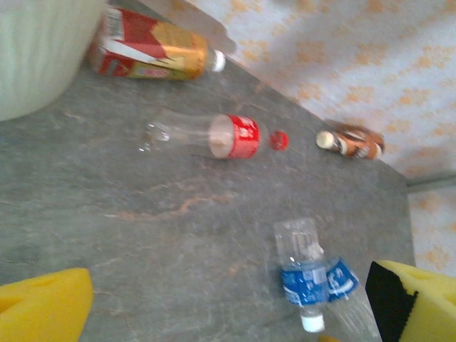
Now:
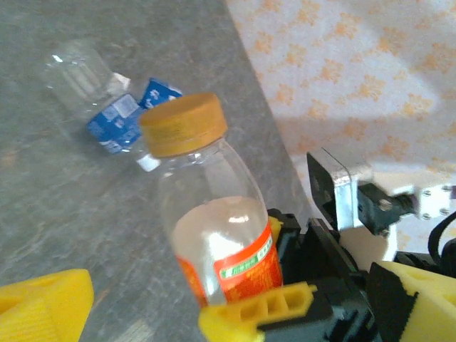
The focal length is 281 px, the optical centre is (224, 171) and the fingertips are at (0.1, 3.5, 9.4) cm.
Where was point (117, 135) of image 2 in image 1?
[302, 292]
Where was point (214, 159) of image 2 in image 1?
out of view
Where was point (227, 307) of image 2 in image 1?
out of view
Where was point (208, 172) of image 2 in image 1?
out of view
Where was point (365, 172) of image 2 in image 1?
out of view
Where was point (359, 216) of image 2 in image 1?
out of view
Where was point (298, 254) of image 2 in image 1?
out of view
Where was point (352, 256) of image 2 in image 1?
out of view
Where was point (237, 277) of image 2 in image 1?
out of view
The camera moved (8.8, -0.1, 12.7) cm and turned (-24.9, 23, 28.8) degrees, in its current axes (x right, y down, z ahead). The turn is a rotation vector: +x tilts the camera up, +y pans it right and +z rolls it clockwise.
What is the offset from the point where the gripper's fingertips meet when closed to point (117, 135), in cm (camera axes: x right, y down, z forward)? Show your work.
Match in image 1: (302, 292)
Lens distortion: small
With the camera's turn undone = (302, 292) rotated by (24.9, -23, -28.8) degrees = (203, 145)
Disparity in x = 203 − 117 = 86 px
Pixels from centre = 203 − 224 = -21 px
Depth = (focal length × move right − pixels from centre × move ahead) ÷ disparity = (281 × 8.8 − (-21) × 12.7) ÷ 86 = (2472.8 − (-266.7)) ÷ 86 = 2739.5 ÷ 86 = 31.9 cm
Right of the camera ≈ -12.3 cm
Down from the camera ≈ -4.1 cm
Offset = (right, down, depth) − fingertips = (-12.3, -4.1, 31.9) − (0.1, 3.5, 9.4) = (-12.4, -7.6, 22.5) cm
Between the fingers? no
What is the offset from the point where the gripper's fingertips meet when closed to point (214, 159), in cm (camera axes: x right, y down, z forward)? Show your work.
Match in image 1: out of view, so can't triangulate
Depth ≈ 14.0 cm
Right of the camera = (x − centre x) × depth ÷ focal length = (214 − 224) × 14.0 ÷ 281 = -0.5 cm
Down from the camera = (y − centre y) × depth ÷ focal length = (159 − 171) × 14.0 ÷ 281 = -0.6 cm
Offset = (right, down, depth) − fingertips = (-0.5, -0.6, 14.0) − (0.1, 3.5, 9.4) = (-0.6, -4.1, 4.6) cm
Between the fingers? no
